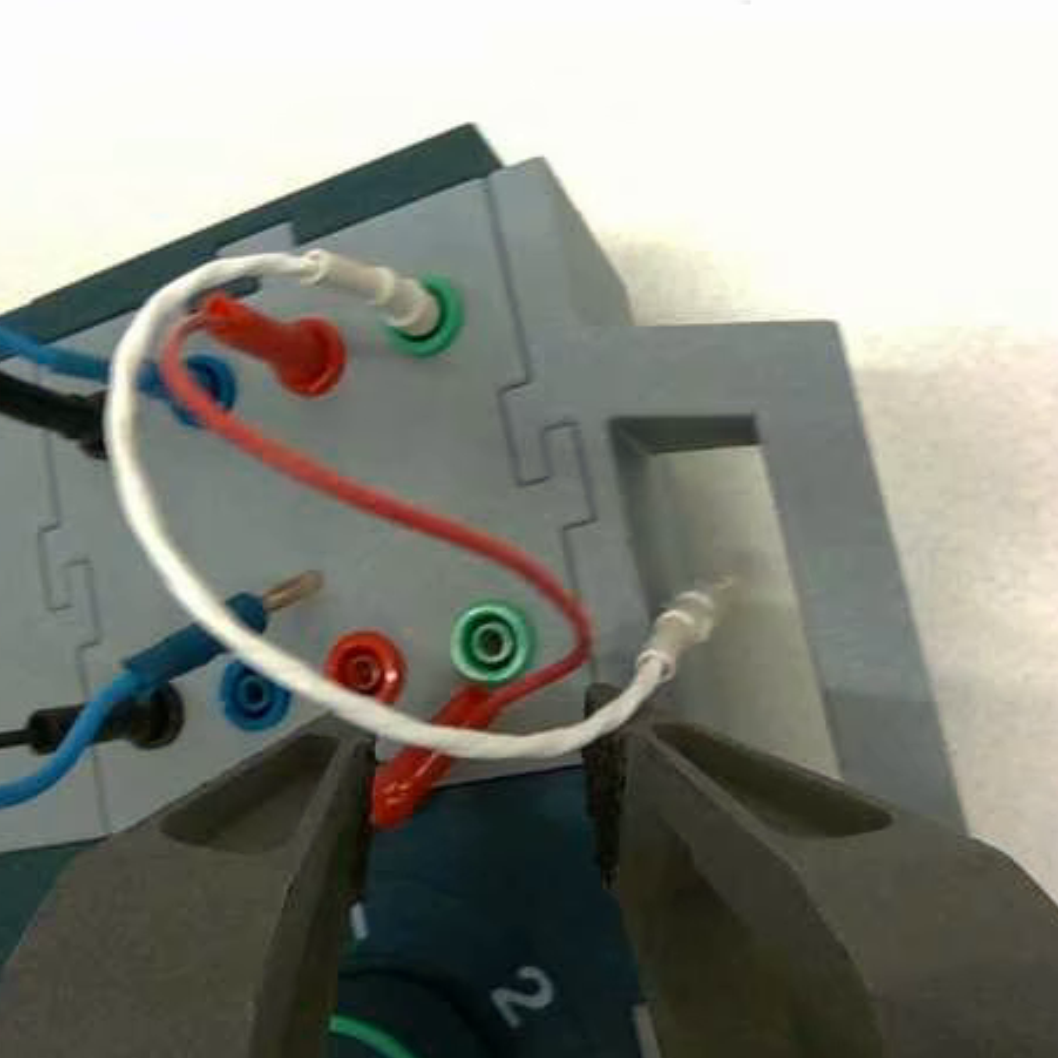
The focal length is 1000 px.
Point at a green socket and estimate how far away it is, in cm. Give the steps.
Pixel: (493, 636)
Endpoints: (493, 601), (493, 686)
Size in the image = 686 - 601 = 85 px
Physical size ≈ 1.3 cm
Depth = focal length · physical size / size in the image = 1000 · 1.3 / 85 = 15.3 cm
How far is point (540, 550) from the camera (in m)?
0.160
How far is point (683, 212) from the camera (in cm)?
23.9
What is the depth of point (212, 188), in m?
0.290
